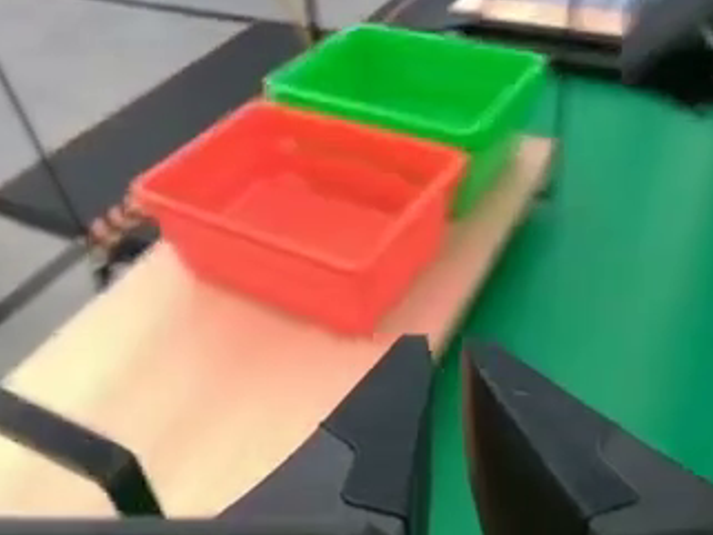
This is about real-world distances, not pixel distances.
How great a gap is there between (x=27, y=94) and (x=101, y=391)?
115.44 inches

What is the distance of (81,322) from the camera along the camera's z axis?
40.9cm

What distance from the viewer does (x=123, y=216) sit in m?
2.167

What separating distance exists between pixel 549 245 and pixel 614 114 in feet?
0.662

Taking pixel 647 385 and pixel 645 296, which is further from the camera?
pixel 645 296

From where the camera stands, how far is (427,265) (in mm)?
414

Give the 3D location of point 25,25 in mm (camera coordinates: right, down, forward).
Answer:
(-1603, -1176, 3477)

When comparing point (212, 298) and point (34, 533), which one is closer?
point (34, 533)

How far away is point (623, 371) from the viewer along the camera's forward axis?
0.414m

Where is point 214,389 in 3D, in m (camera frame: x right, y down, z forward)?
(-0.071, 0.061, 0.366)

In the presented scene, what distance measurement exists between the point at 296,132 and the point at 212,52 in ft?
9.291

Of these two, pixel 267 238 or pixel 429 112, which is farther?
pixel 429 112

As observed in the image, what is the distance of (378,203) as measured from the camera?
1.479 feet

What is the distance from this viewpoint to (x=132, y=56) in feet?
10.248

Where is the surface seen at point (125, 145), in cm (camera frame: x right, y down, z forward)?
(-80.6, -42.9, 252.4)

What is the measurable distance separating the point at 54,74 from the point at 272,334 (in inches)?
119.95

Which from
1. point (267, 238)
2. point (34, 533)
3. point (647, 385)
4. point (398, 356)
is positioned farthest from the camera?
point (647, 385)

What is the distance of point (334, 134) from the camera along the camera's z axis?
1.457 ft

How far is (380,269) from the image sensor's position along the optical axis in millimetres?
352

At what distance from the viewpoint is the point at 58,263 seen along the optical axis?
205.9cm

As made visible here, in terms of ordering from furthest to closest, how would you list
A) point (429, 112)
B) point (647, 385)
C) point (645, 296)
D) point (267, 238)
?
point (429, 112) → point (645, 296) → point (647, 385) → point (267, 238)

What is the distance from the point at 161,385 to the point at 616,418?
0.243 meters

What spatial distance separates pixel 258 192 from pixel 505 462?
1.323 feet
